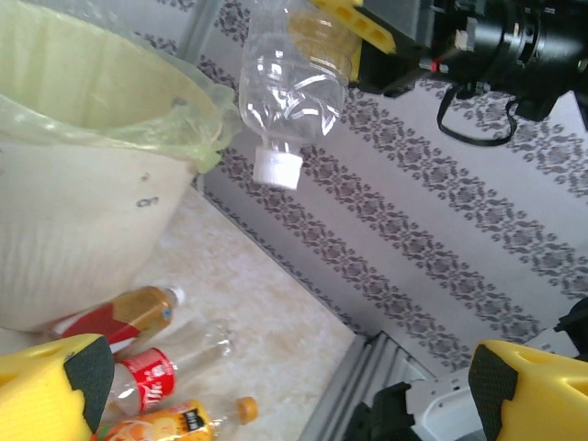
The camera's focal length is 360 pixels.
To line up the gripper with the orange label at (185, 422), which way, left or right, should the orange label at (185, 422) be moved in the camera's view? Answer in JSON.
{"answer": "right"}
Is the horizontal gap from the orange juice bottle at (130, 319) to the left edge bigger than half the image width? Answer in JSON.
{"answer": "no"}
After the wrist spins the camera 360 degrees about its viewing axis, where does the orange juice bottle at (130, 319) appear, left or right? Answer in JSON.
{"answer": "left"}
